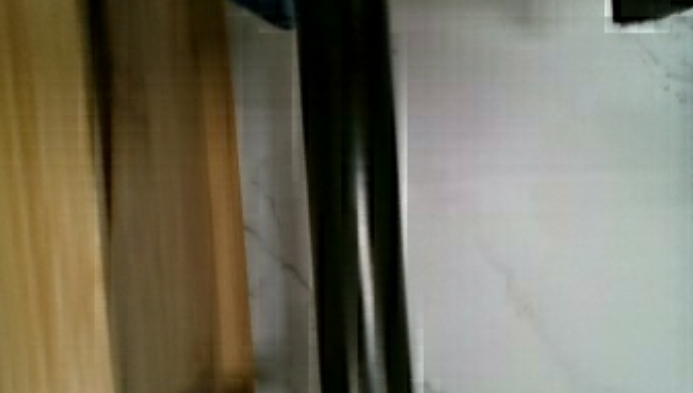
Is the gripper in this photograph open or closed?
It cannot be determined.
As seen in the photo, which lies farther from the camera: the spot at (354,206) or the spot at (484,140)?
The spot at (484,140) is more distant.
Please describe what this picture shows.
The picture is a blurred view of a pale, marble-like surface with faint veins, crossed by a long, glossy black object, with wood-coloured panels or boards along the left side and small dark shapes at the top edge.
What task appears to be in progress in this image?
No particular task can be identified from this blurred view.
